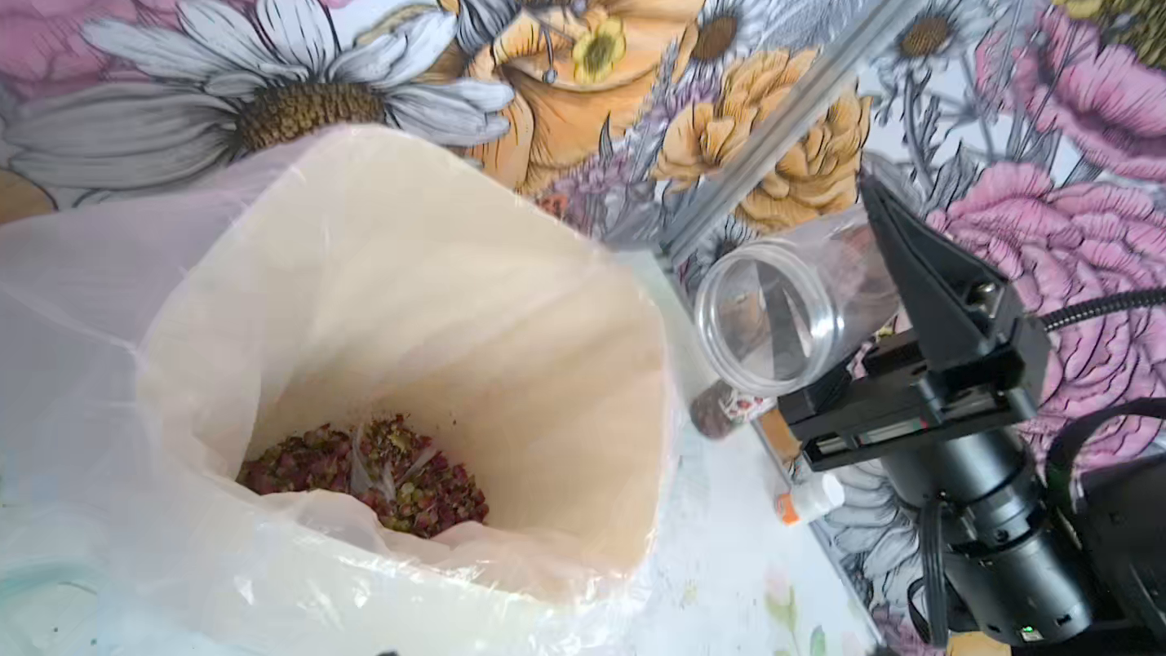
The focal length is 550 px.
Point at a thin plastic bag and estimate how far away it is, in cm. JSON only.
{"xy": [351, 310], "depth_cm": 34.3}
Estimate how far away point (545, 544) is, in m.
0.237
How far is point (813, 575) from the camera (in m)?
0.723
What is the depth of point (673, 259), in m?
0.940
